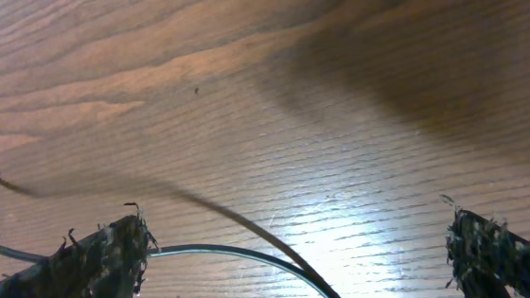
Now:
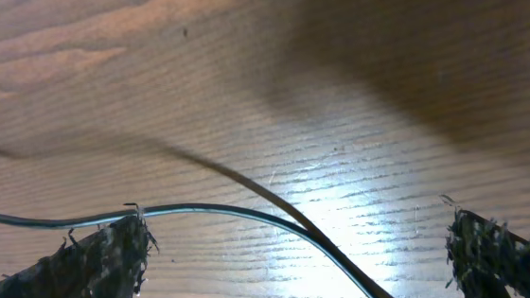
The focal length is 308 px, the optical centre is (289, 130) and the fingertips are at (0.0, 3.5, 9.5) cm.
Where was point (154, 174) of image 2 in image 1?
[163, 215]
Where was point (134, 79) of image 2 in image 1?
[150, 129]
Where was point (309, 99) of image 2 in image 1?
[305, 152]
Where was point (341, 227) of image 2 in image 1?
[334, 267]
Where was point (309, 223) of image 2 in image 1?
[305, 263]
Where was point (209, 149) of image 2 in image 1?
[215, 194]
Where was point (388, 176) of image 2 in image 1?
[375, 221]
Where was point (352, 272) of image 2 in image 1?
out of view
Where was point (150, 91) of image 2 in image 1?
[163, 140]
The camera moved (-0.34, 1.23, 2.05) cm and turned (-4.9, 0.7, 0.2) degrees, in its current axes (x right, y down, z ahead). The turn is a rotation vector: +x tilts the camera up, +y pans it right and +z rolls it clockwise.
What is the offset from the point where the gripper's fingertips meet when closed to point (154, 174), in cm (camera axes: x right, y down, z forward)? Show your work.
Match in image 1: (163, 215)
Lens distortion: small
With the camera's turn undone = (163, 215) rotated by (4.9, -0.7, -0.2) degrees = (161, 188)
Parallax in y = 188 - 174 = 14 px
Pixels from centre = 188 - 130 = 58 px
Depth = (focal length * move down - pixels from centre * move ahead) / parallax = (308 * 1.23 - 58 * 2.05) / 14 = (378.84 - 118.9) / 14 = 259.94 / 14 = 18.6 cm
Right of the camera = (x - centre x) * depth / focal length = (154 - 289) * 18.6 / 308 = -8.2 cm
Down from the camera = (y - centre y) * depth / focal length = (174 - 130) * 18.6 / 308 = 2.7 cm
Offset = (right, down, depth) - fingertips = (-8.2, 2.7, 18.6) - (0.0, 3.5, 9.5) = (-8.2, -0.8, 9.1) cm
Between the fingers? no
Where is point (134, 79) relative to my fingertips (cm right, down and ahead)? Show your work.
Match in image 1: (150, 129)
Lens distortion: small
With the camera's turn undone = (150, 129) rotated by (4.9, -0.7, -0.2) degrees = (145, 103)
Parallax in y = 103 - 79 = 24 px
Pixels from centre = 103 - 130 = -27 px
Depth = (focal length * move down - pixels from centre * move ahead) / parallax = (308 * 1.23 - (-27) * 2.05) / 24 = (378.84 - (-55.35)) / 24 = 434.19 / 24 = 18.1 cm
Right of the camera = (x - centre x) * depth / focal length = (134 - 289) * 18.1 / 308 = -9.1 cm
Down from the camera = (y - centre y) * depth / focal length = (79 - 130) * 18.1 / 308 = -3.0 cm
Offset = (right, down, depth) - fingertips = (-9.1, -3.0, 18.1) - (0.0, 3.5, 9.5) = (-9.1, -6.5, 8.6) cm
Between the fingers? no
